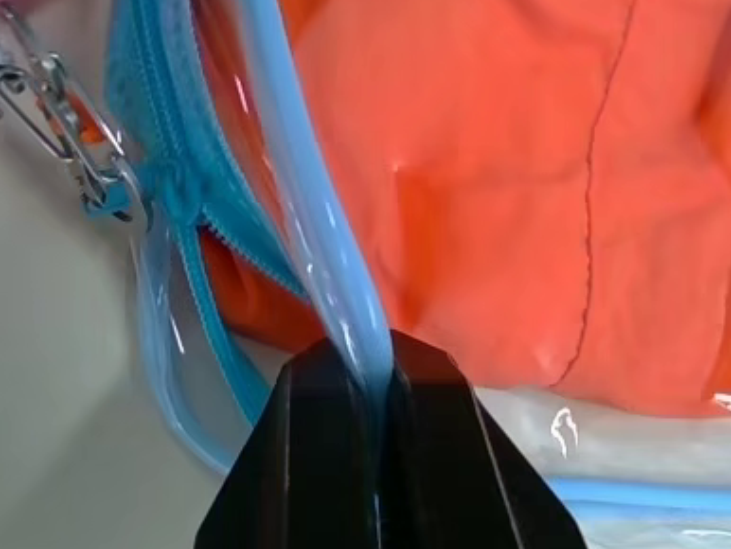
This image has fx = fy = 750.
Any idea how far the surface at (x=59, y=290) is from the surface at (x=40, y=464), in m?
about 0.028 m
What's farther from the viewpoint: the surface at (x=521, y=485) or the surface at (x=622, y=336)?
the surface at (x=622, y=336)
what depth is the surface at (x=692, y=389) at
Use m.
about 0.154 m
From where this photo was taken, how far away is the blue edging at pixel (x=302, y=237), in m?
about 0.086 m
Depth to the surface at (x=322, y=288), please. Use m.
about 0.083 m
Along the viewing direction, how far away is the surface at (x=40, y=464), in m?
about 0.112 m
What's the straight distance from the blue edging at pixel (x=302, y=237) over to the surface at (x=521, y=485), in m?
about 0.036 m
